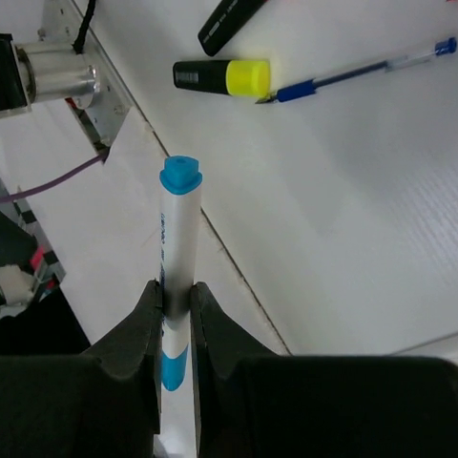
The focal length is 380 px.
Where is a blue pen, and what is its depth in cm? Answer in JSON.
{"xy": [306, 88], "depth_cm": 26.5}
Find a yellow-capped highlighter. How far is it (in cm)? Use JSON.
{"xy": [240, 78], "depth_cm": 29.3}
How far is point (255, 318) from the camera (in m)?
0.41
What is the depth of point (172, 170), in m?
0.11
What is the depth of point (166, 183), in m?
0.11
